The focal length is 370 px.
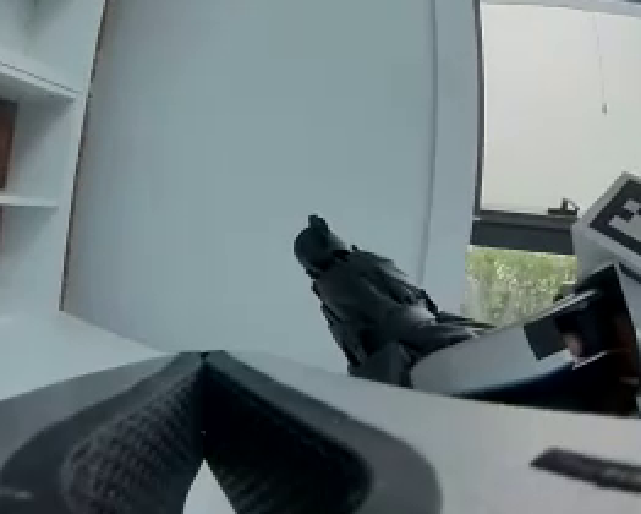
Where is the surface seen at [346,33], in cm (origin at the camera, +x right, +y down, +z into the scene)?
(9.8, -58.2, 89.2)

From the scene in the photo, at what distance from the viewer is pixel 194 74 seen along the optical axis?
953mm

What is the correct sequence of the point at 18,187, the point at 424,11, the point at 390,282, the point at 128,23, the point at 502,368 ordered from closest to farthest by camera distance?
1. the point at 502,368
2. the point at 390,282
3. the point at 18,187
4. the point at 424,11
5. the point at 128,23

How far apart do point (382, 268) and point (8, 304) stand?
81.0cm

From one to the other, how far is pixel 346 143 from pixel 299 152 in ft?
0.396

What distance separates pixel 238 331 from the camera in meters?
1.004

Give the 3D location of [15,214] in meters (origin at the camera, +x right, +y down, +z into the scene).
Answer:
(-0.735, -0.075, 0.701)

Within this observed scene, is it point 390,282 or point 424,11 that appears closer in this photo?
point 390,282

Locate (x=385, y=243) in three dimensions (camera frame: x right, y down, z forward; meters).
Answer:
(0.157, -0.031, 0.939)

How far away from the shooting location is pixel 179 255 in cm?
100.8

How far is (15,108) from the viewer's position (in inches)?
28.58

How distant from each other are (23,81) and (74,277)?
76.1 centimetres

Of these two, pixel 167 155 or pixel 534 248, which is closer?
pixel 167 155

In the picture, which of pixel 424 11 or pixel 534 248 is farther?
pixel 534 248

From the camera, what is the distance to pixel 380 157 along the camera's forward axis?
91.9 cm

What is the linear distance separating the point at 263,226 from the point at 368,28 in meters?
0.599

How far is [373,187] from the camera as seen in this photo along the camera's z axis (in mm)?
929

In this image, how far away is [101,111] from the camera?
101.7cm

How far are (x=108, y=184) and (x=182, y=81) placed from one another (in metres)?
0.416

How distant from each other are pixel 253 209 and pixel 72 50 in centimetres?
62.2

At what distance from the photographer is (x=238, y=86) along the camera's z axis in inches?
36.96

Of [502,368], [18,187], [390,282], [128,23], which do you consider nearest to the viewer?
[502,368]

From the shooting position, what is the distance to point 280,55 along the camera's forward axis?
3.005 ft
